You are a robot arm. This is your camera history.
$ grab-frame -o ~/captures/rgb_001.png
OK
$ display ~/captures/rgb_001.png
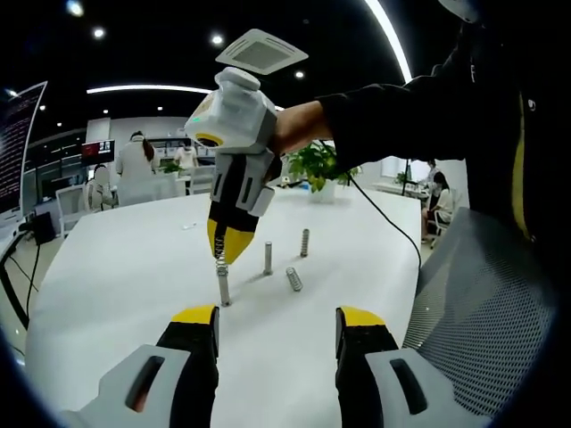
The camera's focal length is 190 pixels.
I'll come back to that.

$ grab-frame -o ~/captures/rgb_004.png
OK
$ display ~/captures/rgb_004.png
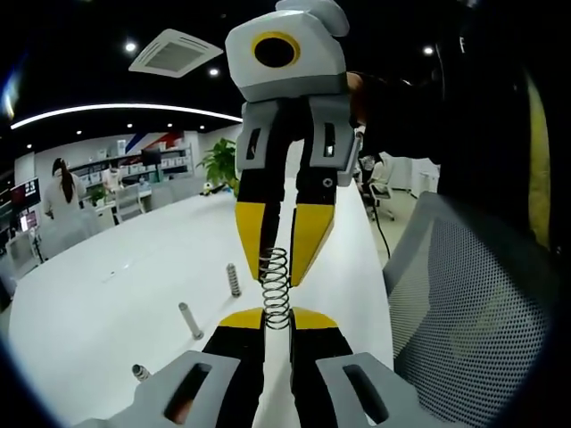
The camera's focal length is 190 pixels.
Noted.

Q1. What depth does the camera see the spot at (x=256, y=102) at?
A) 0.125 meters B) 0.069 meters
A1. A) 0.125 meters

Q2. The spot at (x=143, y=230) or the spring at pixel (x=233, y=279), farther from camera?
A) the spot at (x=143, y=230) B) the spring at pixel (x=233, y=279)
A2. A) the spot at (x=143, y=230)

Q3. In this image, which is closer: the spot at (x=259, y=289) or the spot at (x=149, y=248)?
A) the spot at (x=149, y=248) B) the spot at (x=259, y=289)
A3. B) the spot at (x=259, y=289)

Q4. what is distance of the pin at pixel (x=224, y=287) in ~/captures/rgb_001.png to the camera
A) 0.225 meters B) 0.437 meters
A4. A) 0.225 meters

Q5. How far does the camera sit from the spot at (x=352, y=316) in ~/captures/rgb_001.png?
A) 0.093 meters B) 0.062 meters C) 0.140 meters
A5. A) 0.093 meters

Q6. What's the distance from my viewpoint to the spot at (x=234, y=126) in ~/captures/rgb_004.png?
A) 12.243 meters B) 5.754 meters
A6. B) 5.754 meters

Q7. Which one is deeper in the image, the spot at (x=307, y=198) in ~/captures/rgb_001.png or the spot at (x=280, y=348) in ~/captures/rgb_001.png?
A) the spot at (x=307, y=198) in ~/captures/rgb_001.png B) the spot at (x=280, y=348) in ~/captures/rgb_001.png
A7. A) the spot at (x=307, y=198) in ~/captures/rgb_001.png

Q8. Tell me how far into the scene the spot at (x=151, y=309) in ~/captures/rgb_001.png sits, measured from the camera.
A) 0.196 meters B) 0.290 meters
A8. A) 0.196 meters

